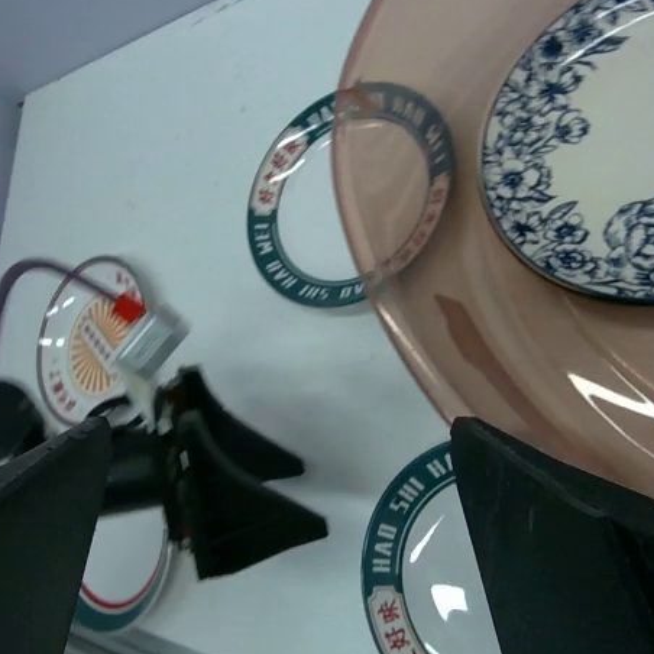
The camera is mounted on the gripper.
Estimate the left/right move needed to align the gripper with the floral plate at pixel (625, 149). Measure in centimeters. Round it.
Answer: That's 21 centimetres right.
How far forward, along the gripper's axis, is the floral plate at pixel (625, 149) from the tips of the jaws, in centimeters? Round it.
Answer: Looks like 23 centimetres.
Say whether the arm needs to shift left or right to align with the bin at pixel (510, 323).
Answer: Right, that's it.
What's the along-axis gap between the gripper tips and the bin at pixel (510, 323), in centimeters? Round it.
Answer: 19 centimetres or so.
